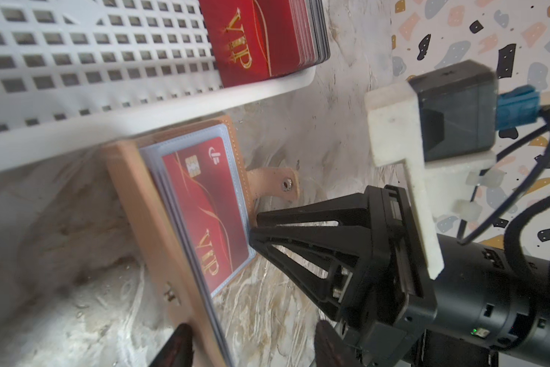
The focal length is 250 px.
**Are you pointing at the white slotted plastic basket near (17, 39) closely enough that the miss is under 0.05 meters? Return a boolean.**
False

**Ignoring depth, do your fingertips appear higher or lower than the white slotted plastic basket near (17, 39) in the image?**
Lower

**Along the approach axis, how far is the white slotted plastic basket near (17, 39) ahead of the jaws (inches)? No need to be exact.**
2 inches

